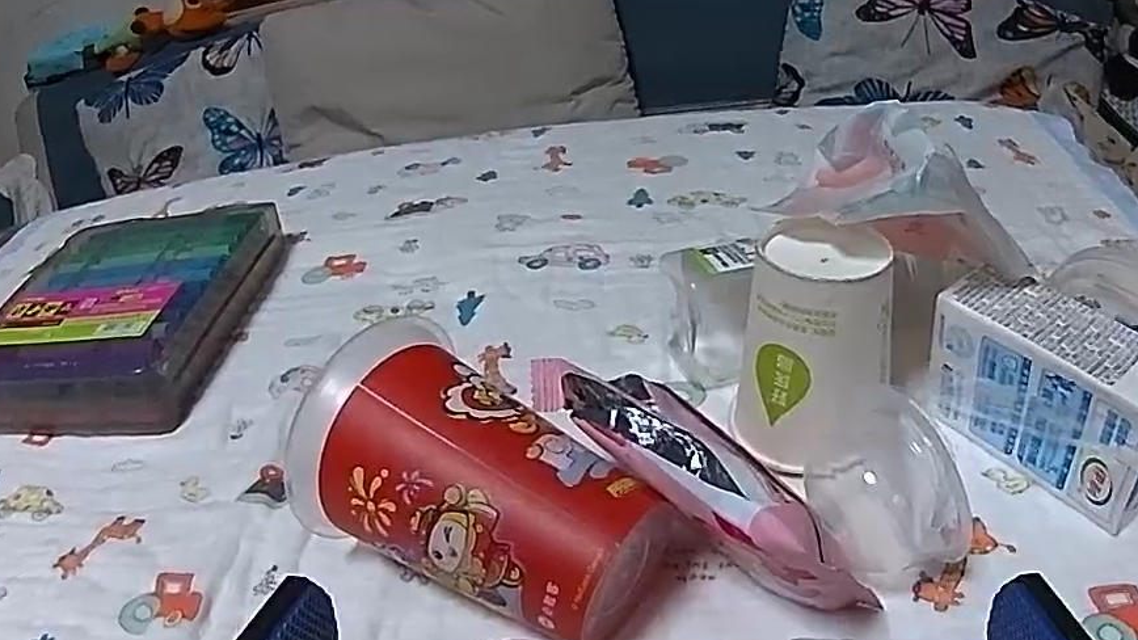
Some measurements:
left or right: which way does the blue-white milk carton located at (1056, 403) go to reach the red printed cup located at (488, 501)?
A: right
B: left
B: left
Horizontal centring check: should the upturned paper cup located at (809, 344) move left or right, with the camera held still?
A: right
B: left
B: left
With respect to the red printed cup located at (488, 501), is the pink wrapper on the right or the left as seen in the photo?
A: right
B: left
A: right
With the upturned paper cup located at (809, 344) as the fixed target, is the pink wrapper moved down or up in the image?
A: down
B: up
B: up
